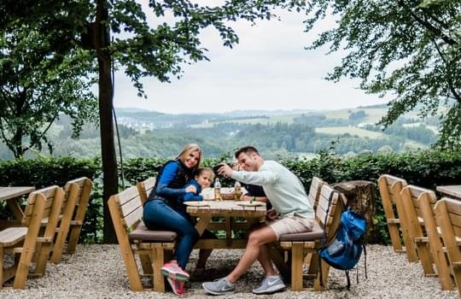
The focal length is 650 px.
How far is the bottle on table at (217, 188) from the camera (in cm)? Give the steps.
Edge pixels: (217, 177), (217, 200)
Physical size ~ 25.0 cm
Apparent size = 200 - 177 = 23 px
Distance = focal length * physical size / apparent size = 650 * 25.0 / 23 = 706.5 cm
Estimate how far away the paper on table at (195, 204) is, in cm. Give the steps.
Edge pixels: (184, 204), (208, 204)
Physical size ~ 24.4 cm
Apparent size = 208 - 184 = 24 px
Distance = focal length * physical size / apparent size = 650 * 24.4 / 24 = 660.8 cm
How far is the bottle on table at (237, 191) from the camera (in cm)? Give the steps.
Edge pixels: (237, 181), (238, 200)
Physical size ~ 20.3 cm
Apparent size = sqrt((238 - 237)**2 + (200 - 181)**2) = 19 px
Distance = focal length * physical size / apparent size = 650 * 20.3 / 19 = 694.5 cm
